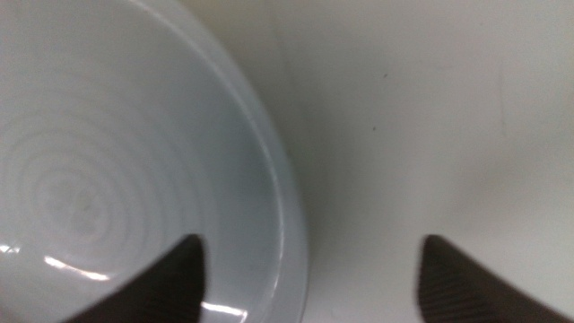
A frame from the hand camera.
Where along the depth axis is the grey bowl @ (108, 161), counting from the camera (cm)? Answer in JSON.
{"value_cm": 15}
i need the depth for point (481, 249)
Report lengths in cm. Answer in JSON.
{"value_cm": 13}
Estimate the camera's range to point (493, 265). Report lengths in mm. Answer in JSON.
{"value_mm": 134}
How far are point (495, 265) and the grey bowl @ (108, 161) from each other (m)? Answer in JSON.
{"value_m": 0.14}
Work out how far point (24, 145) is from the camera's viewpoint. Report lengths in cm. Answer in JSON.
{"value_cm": 15}
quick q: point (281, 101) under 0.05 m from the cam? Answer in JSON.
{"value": false}
